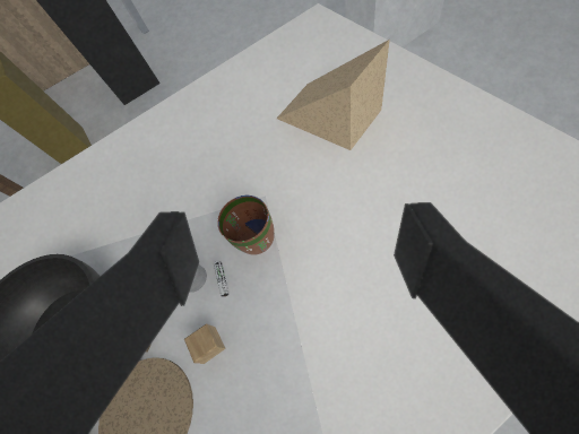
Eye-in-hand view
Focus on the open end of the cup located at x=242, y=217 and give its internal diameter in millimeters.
58 millimetres
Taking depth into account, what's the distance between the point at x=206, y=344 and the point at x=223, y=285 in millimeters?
69 millimetres
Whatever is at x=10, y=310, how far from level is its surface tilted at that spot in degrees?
64°
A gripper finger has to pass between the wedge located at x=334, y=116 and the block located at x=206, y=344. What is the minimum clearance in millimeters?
294 millimetres
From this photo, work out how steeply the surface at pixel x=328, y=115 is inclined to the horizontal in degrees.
90°
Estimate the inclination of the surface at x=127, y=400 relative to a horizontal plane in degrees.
0°
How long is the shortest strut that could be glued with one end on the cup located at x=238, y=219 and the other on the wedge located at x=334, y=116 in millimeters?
150 millimetres
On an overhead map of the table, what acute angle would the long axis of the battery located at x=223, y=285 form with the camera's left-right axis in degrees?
70°
